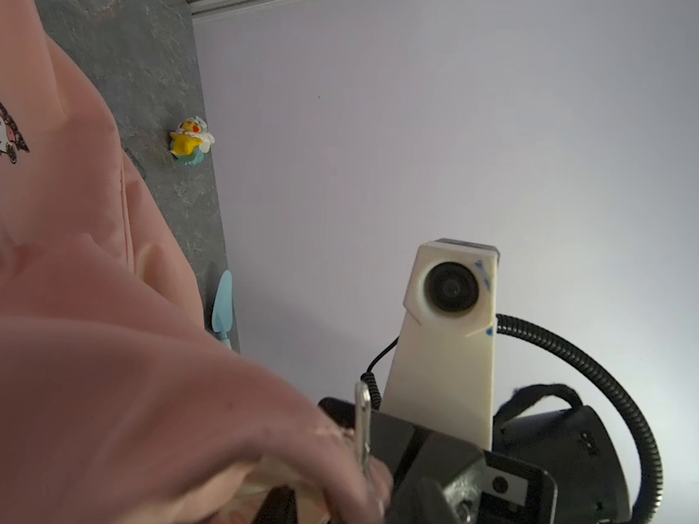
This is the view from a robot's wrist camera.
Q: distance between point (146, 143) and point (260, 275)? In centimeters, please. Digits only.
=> 31.1
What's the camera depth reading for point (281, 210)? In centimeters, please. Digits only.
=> 74.7
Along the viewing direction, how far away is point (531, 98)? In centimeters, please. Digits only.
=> 70.4
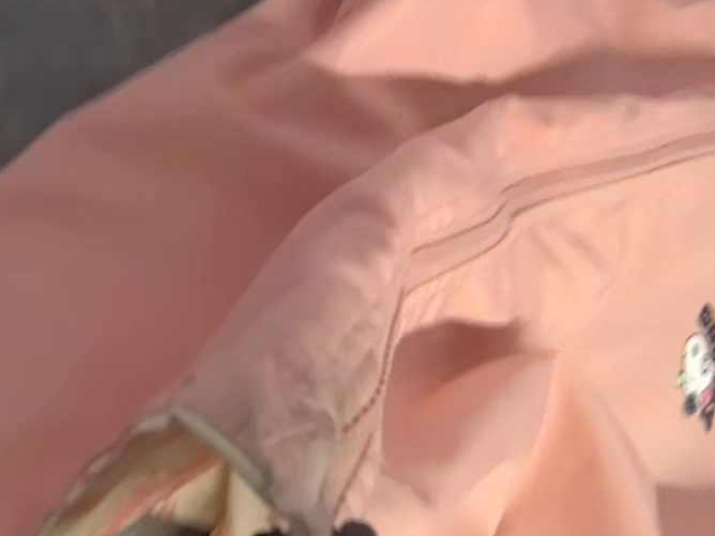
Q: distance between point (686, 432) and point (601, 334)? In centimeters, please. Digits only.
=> 8.2
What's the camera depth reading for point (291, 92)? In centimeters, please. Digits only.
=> 25.0
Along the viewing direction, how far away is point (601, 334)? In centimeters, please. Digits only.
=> 29.6
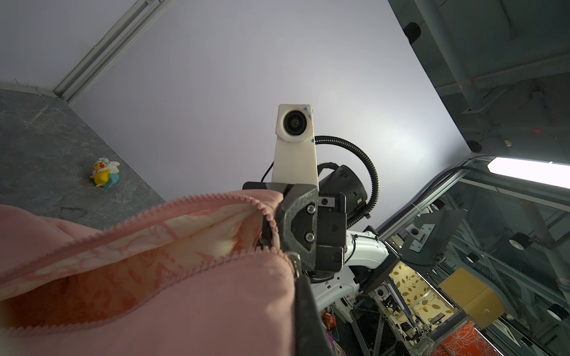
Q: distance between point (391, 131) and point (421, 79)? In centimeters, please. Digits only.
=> 18.5
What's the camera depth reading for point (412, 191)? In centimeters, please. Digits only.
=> 77.7
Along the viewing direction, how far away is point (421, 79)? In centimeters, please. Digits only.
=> 68.2
